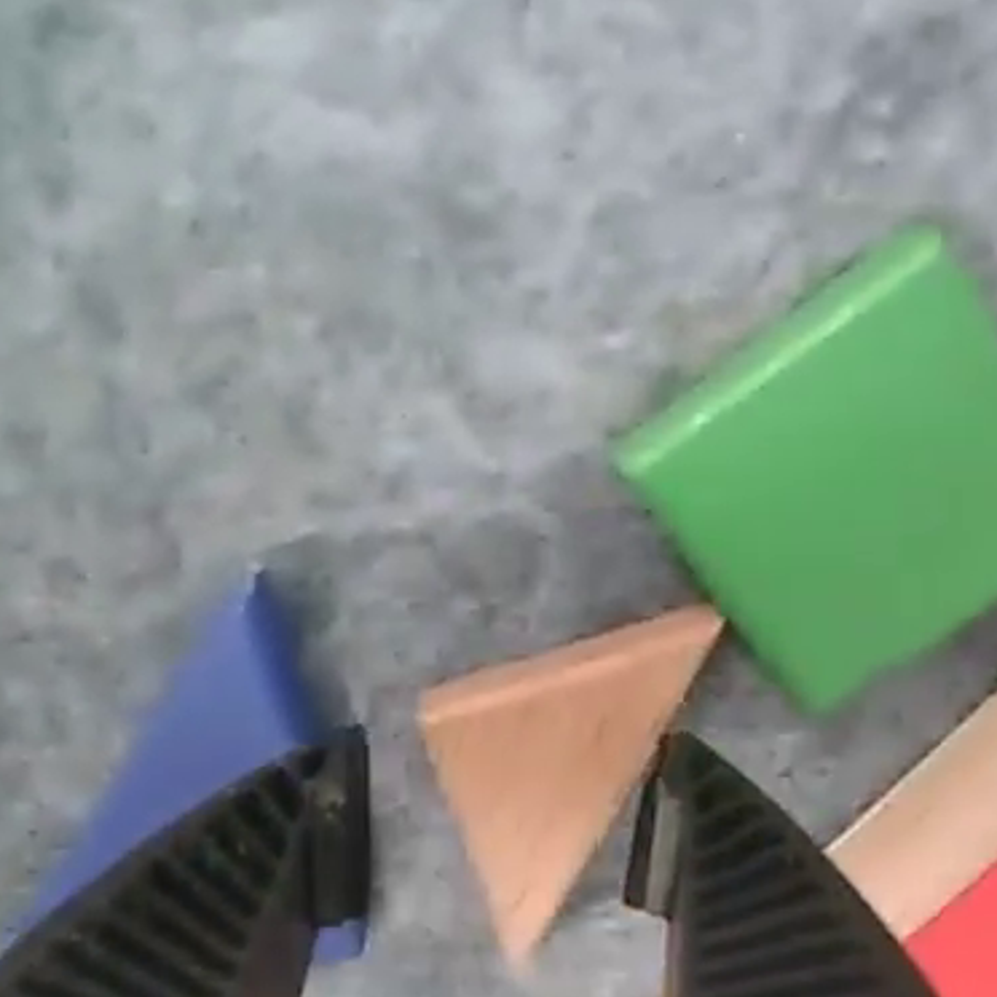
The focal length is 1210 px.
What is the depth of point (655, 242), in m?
0.118
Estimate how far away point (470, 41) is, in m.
0.113
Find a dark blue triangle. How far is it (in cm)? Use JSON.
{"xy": [239, 708], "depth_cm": 12.4}
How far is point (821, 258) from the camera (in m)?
0.119
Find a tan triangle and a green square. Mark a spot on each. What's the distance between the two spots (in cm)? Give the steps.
Tan triangle: at (542, 741), depth ≈ 12.7 cm
Green square: at (869, 478), depth ≈ 11.6 cm
Gap in the image plane ≈ 4.1 cm
Depth gap = 12.7 - 11.6 = 1.1 cm
Straight-line distance = √(gap in the image plane² + depth gap²) = √(4.1² + 1.1²) = 4.2 cm
